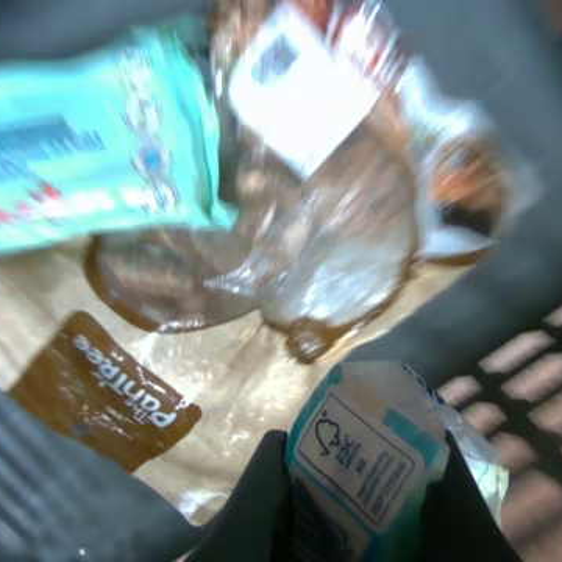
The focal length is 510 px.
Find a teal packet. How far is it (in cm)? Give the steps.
Position in the image: (74, 139)
Opposite edges: (40, 61), (70, 238)
Size in pixels = sqrt((70 - 40)**2 + (238 - 61)**2) = 180 px
True size ~ 6.4 cm
Distance from the camera = focal length * true size / size in pixels = 510 * 6.4 / 180 = 18.1 cm
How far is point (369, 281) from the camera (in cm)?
21.9
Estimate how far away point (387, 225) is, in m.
0.214
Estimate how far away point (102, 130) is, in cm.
17.9
